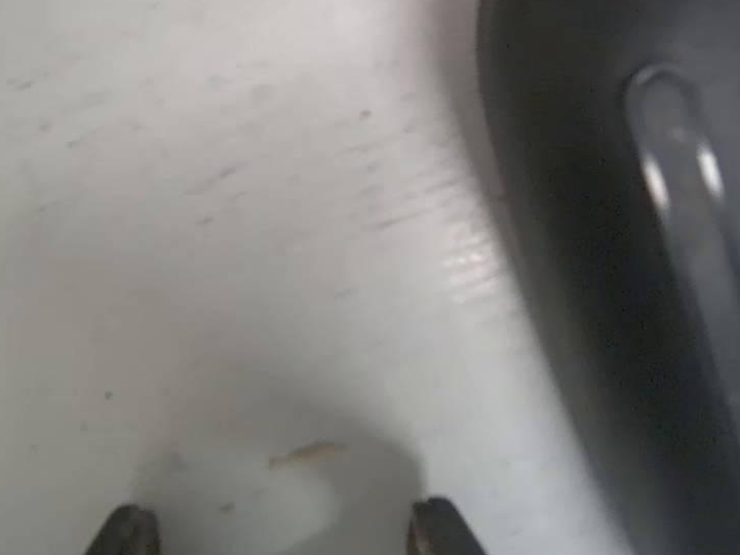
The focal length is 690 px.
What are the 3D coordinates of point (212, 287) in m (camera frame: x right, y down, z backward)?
(-0.020, 0.001, -0.088)

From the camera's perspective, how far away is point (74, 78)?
0.245 feet

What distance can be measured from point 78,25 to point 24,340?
0.128ft

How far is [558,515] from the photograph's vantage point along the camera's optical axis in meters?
0.110

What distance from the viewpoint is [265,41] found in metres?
0.076

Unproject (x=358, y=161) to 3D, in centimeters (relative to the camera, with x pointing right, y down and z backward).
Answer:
(-0.2, -1.4, -8.4)

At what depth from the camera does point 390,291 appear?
0.303 feet

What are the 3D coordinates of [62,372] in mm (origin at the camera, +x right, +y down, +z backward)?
(-41, 11, -90)

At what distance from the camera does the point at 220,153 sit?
81mm

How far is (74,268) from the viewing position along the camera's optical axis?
84 millimetres

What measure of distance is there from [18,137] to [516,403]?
2.87 inches

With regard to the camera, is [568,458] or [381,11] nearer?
[381,11]

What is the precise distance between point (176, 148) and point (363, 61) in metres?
0.024

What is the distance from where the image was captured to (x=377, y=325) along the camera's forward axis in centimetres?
9.4

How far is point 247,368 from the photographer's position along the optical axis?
3.69 inches

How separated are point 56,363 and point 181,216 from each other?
0.083 ft

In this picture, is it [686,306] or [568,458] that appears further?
[568,458]

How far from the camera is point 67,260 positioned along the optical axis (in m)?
0.084

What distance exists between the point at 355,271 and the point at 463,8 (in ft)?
0.109
